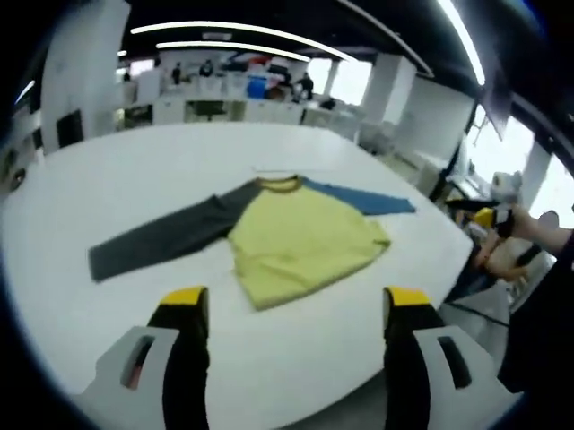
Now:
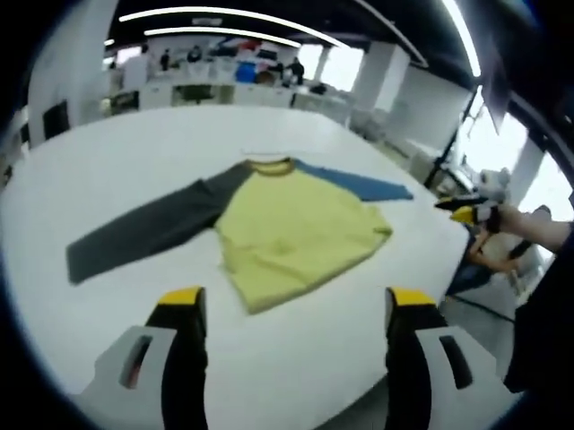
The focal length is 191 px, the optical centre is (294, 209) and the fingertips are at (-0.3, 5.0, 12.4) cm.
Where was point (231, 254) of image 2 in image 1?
[241, 261]
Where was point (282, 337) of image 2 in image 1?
[283, 332]
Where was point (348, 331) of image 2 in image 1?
[345, 330]
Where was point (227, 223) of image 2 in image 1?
[239, 234]
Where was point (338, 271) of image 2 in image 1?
[338, 277]
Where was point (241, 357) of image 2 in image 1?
[245, 349]
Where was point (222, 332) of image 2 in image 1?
[229, 328]
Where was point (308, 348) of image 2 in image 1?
[307, 342]
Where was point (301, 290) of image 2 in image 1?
[303, 293]
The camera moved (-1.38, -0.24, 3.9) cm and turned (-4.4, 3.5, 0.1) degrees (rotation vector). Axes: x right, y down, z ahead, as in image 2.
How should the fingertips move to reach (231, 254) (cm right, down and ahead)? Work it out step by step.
In image 1: (241, 261)
Lens distortion: small
With the camera's turn undone = (241, 261) rotated by (4.4, -3.5, -0.1) degrees = (229, 246)
Shift in y = 246 - 254 = -8 px, too small to triangulate
Depth by eye ~ 25.9 cm
Right of the camera ~ -9.1 cm
Down from the camera ~ 6.5 cm
From the fingertips = (right, down, depth) - fingertips = (-9.1, 6.5, 25.9) - (-0.3, 5.0, 12.4) = (-8.8, 1.5, 13.5) cm
Between the fingers? no
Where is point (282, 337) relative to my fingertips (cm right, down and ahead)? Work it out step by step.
In image 1: (283, 332)
Lens distortion: large, but it mostly cancels out here
With the camera's turn undone = (283, 332) rotated by (4.4, -3.5, -0.1) degrees = (272, 313)
Shift in y = 313 - 337 = -24 px
Pixels from centre = 313 - 209 = 104 px
Depth = (focal length * move down - pixels from centre * move ahead) / shift = (191 * (-0.24) - 104 * 3.9) / (-24) = (-45.84 - 405.6) / (-24) = -451.44 / (-24) = 18.8 cm
Right of the camera ~ -1.5 cm
Down from the camera ~ 15.1 cm
From the fingertips = (right, down, depth) - fingertips = (-1.5, 15.1, 18.8) - (-0.3, 5.0, 12.4) = (-1.2, 10.1, 6.4) cm
Between the fingers? no
